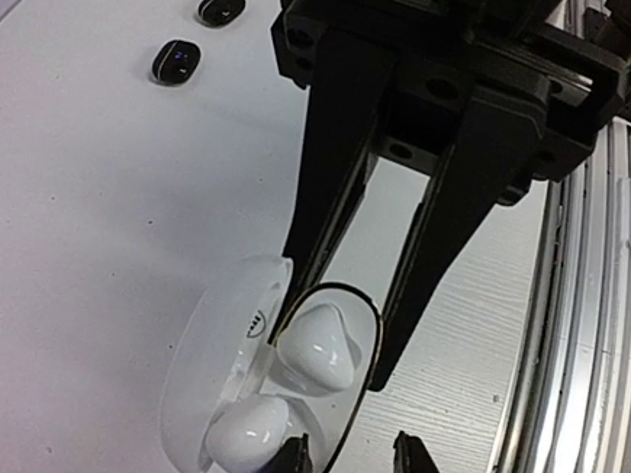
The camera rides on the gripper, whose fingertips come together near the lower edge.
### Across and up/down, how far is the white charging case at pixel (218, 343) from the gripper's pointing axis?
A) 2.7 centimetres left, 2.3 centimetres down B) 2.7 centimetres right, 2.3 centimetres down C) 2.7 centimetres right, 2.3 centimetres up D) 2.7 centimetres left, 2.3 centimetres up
D

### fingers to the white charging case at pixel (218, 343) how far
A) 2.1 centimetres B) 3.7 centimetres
B

